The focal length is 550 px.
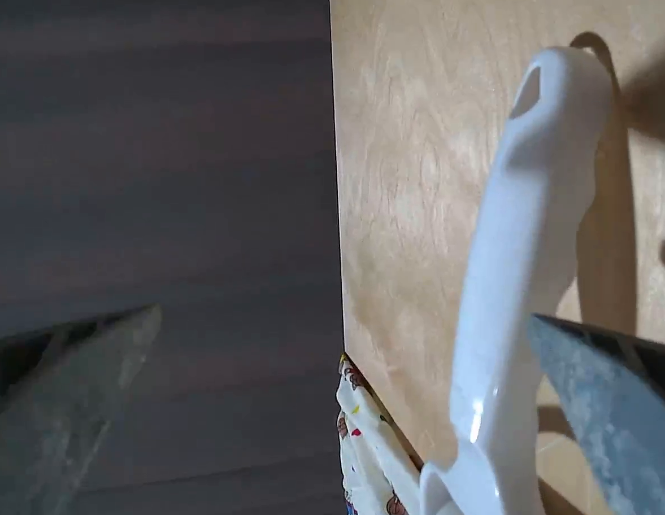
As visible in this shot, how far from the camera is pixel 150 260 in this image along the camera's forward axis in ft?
3.431

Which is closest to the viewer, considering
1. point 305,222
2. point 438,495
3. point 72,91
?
point 438,495

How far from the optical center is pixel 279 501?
1321mm

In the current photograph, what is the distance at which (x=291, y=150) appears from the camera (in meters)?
1.021

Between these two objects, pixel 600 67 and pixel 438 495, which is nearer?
pixel 600 67

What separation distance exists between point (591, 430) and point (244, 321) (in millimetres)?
1079

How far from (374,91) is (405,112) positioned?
0.050 m

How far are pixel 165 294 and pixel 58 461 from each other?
1036mm

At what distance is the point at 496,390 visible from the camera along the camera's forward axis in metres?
0.136

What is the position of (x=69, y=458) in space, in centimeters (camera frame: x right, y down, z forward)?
(-4.1, 3.2, 8.7)

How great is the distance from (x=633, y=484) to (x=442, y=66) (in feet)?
0.602

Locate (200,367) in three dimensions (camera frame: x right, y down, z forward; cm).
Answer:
(-27.0, 23.0, 115.5)

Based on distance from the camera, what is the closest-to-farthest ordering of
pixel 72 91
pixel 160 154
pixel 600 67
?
pixel 600 67 < pixel 72 91 < pixel 160 154

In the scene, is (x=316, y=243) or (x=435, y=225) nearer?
(x=435, y=225)

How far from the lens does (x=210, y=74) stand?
92.9 centimetres

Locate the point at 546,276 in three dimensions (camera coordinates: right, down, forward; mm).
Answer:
(52, 6, 132)

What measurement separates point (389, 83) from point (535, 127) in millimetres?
165

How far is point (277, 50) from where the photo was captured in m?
0.938

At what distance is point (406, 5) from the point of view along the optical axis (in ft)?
0.808

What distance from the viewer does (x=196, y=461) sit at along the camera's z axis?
1233mm

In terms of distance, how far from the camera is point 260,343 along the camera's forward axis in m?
1.167

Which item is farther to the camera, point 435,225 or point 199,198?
point 199,198

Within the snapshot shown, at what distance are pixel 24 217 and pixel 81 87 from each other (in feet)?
0.860
